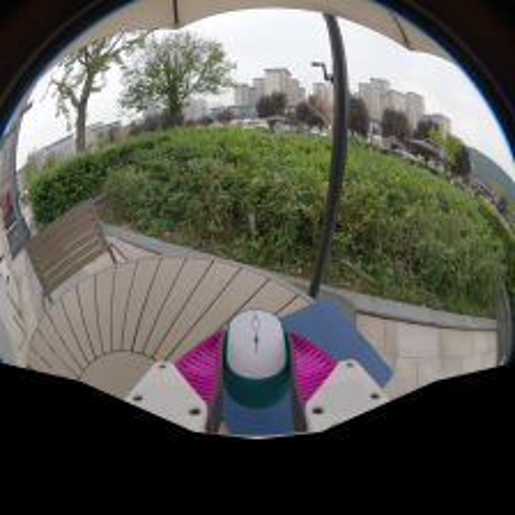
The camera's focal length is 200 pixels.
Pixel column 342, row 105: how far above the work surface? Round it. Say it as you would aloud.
thirty-nine centimetres
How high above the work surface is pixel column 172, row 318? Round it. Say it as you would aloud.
zero centimetres
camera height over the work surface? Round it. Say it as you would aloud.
twenty-nine centimetres
